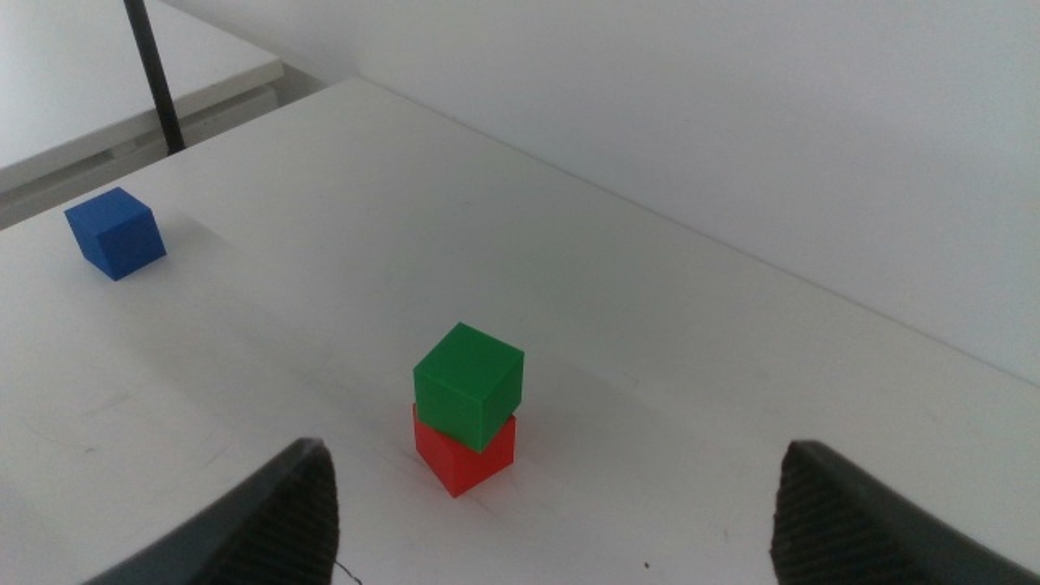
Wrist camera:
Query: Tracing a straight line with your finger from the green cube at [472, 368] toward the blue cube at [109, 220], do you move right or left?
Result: left
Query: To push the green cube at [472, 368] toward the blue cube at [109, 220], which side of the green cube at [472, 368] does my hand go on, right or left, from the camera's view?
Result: right
